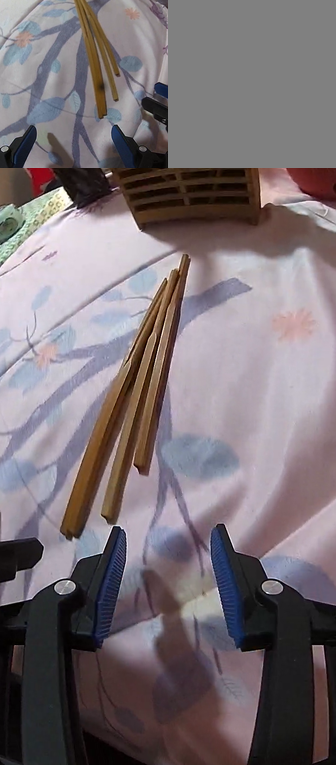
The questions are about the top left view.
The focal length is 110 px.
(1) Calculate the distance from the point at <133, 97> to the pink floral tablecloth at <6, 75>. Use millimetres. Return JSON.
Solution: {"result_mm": 186}
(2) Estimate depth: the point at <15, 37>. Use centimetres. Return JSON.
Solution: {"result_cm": 13.0}
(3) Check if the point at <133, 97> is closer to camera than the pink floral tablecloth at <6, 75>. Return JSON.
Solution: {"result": false}
